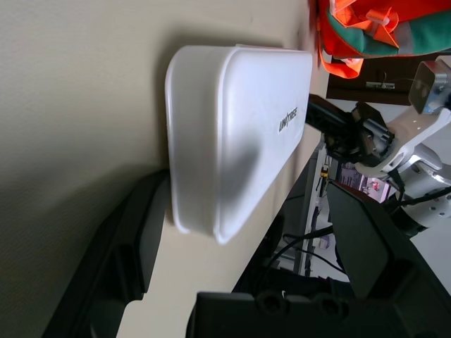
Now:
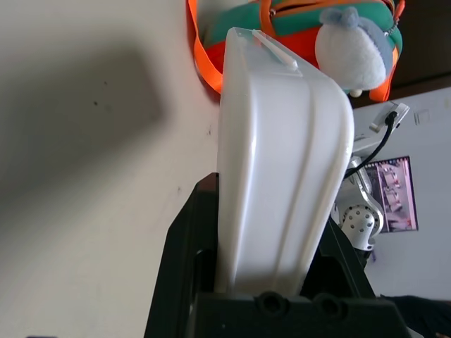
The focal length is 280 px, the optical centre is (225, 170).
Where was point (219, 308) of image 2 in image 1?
on the gripper
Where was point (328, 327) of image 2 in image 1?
on the gripper
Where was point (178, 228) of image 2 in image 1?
on the gripper
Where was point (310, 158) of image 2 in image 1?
moved
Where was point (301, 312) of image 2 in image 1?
on the gripper
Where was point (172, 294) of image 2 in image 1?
on the gripper
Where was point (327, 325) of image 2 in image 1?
on the gripper
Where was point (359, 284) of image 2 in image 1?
on the gripper
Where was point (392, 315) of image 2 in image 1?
on the gripper
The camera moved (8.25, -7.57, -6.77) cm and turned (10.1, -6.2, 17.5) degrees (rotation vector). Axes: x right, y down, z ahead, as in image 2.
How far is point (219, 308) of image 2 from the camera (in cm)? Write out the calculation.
Match in image 1: it moves with the camera, so can't triangulate
Estimated depth ≈ 5.9 cm
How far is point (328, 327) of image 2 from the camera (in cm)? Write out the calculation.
Match in image 1: it moves with the camera, so can't triangulate
Estimated depth ≈ 5.8 cm
